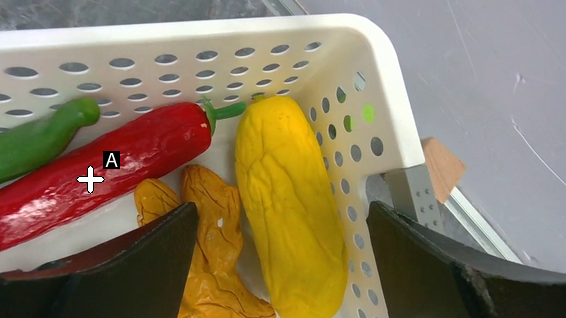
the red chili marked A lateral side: Left
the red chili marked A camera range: 13.9 cm
